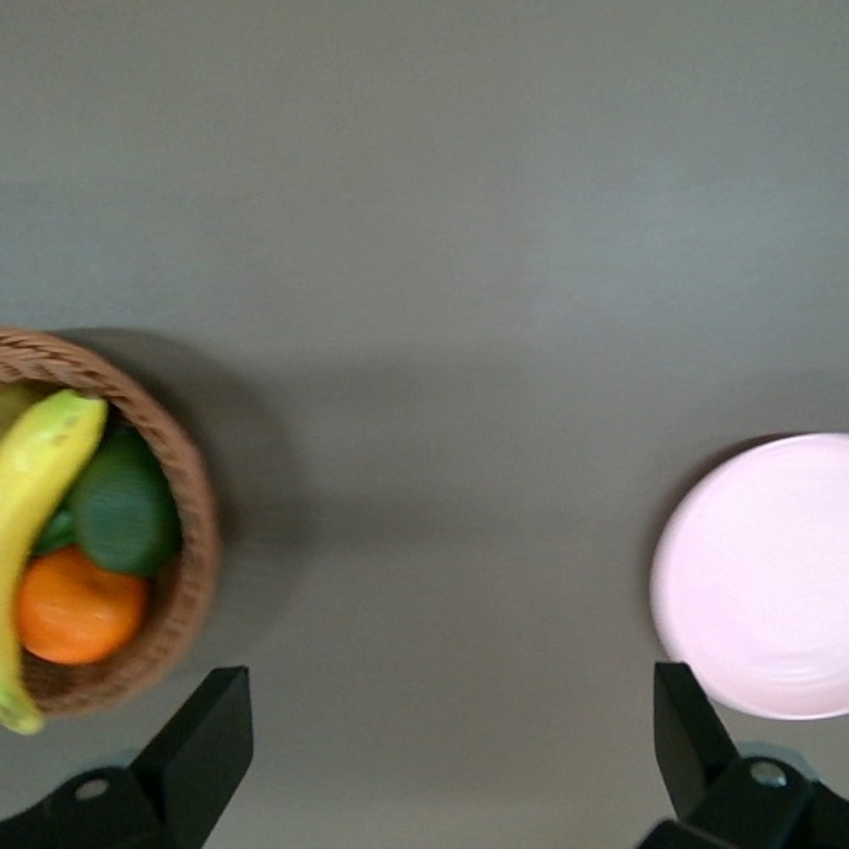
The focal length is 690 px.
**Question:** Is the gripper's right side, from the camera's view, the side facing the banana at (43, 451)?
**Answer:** No.

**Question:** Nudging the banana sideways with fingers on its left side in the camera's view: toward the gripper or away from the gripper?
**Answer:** Toward the gripper.

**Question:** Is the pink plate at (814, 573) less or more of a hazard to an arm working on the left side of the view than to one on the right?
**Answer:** Less.

